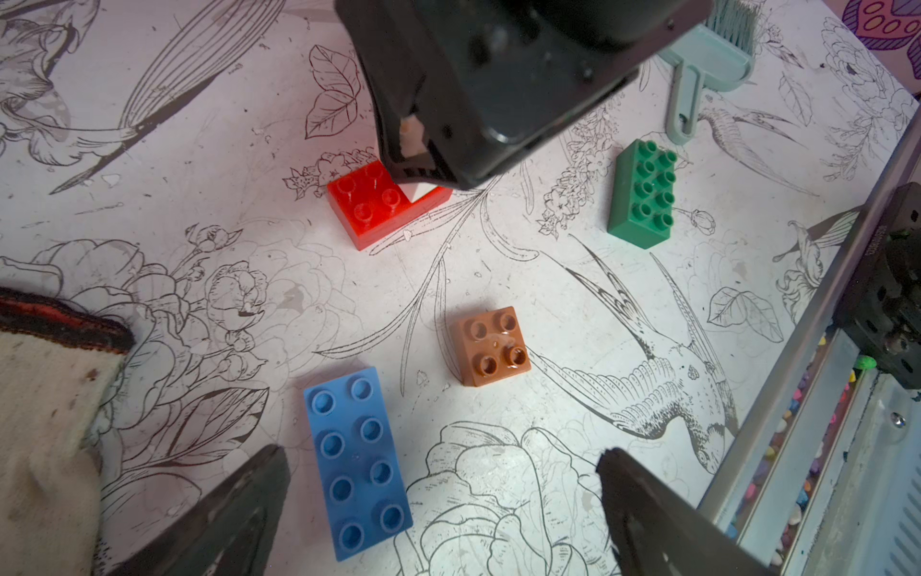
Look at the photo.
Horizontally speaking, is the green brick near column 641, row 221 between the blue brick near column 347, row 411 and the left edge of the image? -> no
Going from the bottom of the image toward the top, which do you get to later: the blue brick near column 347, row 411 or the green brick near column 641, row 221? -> the green brick
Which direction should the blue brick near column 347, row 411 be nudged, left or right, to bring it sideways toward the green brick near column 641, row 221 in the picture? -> right
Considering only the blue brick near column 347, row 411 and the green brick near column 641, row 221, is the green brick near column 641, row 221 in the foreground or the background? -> the background
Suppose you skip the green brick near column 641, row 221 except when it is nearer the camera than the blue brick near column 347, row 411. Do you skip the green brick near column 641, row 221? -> yes
